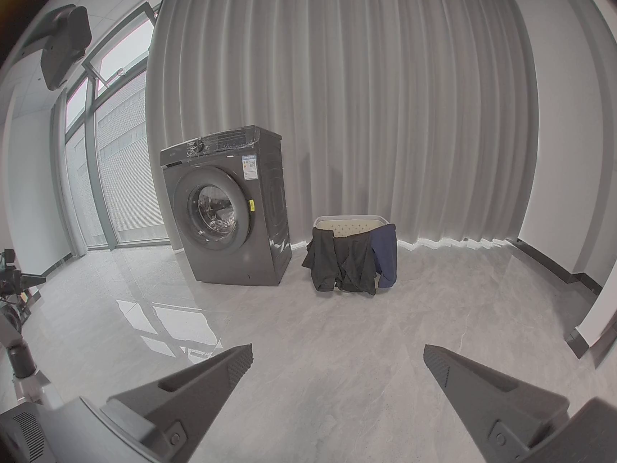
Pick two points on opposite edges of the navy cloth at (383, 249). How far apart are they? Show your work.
Real size ≈ 29.2 cm
Opposite edges: (382, 226), (387, 287)
Size in pixels = √((387 - 382)² + (287 - 226)²) = 61 px
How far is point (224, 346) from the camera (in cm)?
67.6
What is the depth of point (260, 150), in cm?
74.6
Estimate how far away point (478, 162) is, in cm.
115.1
